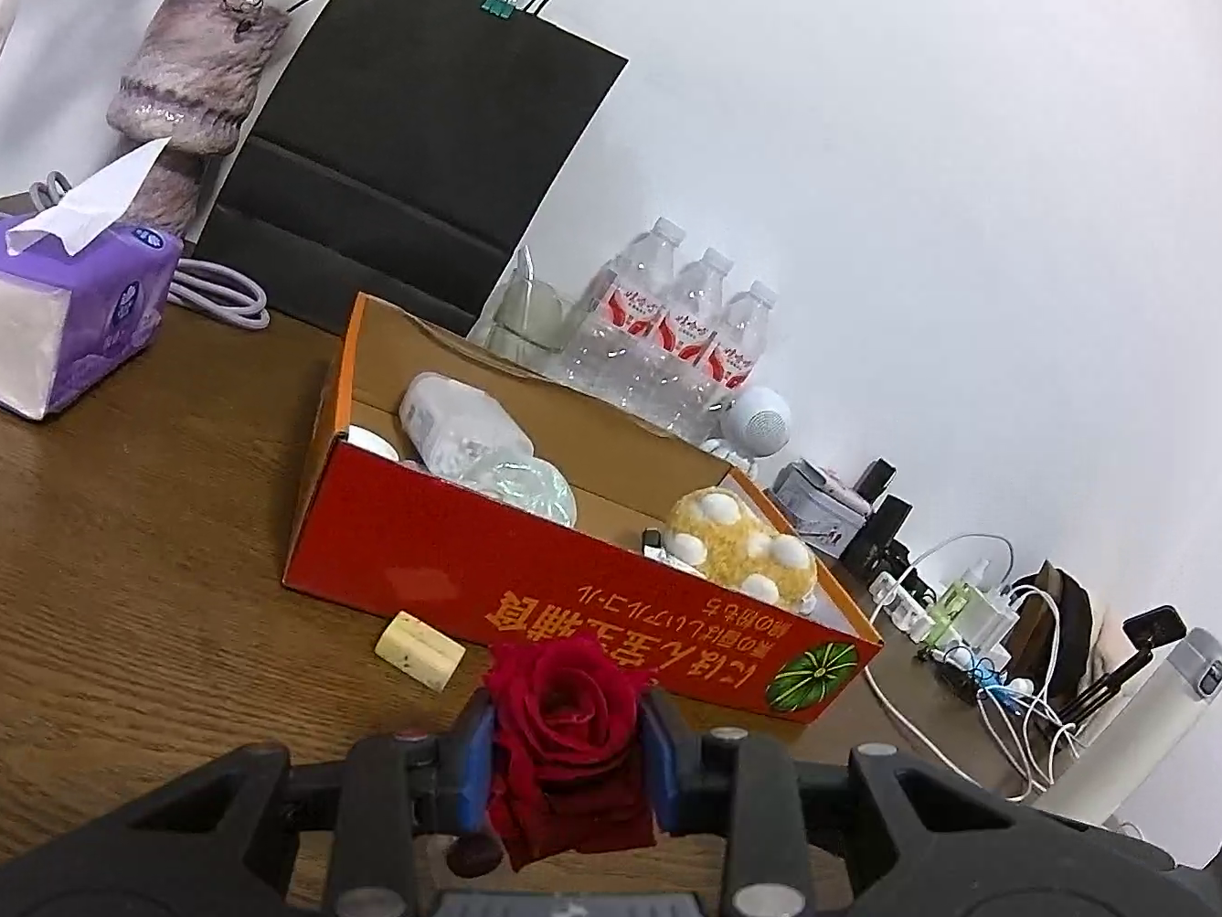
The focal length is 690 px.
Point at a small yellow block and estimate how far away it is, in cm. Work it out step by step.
Location: (420, 648)
Edge pixels: (384, 630), (454, 672)
Size in pixels = sqrt((454 - 384)^2 + (672 - 630)^2) = 82 px
True size ≈ 3.1 cm
Distance = focal length * true size / size in pixels = 690 * 3.1 / 82 = 26.1 cm
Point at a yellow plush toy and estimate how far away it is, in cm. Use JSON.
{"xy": [745, 552], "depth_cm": 39.9}
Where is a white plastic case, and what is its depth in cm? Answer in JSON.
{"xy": [462, 429], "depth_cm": 38.4}
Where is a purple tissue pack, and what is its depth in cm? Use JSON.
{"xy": [46, 328], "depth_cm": 21.4}
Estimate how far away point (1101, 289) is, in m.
0.737
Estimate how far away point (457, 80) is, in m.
0.452
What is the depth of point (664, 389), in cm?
69.4
